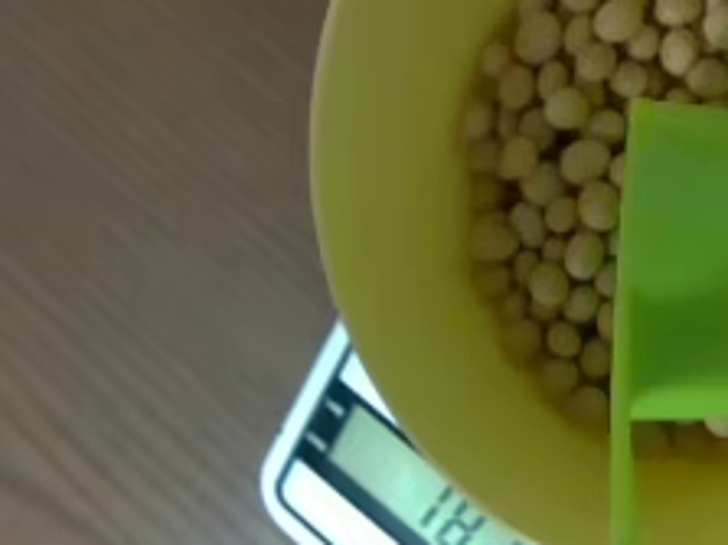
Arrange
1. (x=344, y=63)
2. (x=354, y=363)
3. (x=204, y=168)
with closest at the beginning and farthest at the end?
(x=344, y=63)
(x=354, y=363)
(x=204, y=168)

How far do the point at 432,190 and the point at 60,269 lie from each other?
0.507ft

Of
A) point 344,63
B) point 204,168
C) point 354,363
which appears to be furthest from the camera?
point 204,168

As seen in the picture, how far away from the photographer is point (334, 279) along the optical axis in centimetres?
16.4

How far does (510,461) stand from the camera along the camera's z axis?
0.526ft

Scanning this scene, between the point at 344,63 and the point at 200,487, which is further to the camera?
the point at 200,487

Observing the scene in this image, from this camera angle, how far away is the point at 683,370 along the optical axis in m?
0.140

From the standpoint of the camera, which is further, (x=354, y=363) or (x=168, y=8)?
(x=168, y=8)

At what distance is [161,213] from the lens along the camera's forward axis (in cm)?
28.6

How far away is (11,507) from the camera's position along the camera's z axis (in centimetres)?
32.2

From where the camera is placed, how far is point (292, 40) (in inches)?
10.30

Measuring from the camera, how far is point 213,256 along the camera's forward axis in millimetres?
279

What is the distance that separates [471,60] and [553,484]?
71 mm

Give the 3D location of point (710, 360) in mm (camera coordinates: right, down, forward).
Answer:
(47, 12, 140)

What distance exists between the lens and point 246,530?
0.924 feet

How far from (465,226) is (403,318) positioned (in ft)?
0.072

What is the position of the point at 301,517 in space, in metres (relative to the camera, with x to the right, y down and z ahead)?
(-0.014, 0.057, 0.253)

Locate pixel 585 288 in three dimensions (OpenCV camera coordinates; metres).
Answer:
(0.037, 0.002, 0.173)

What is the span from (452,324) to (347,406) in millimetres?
71

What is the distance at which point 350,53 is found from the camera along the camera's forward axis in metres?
0.167

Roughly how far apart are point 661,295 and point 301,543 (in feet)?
0.461

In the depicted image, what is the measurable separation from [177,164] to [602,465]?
0.503 ft
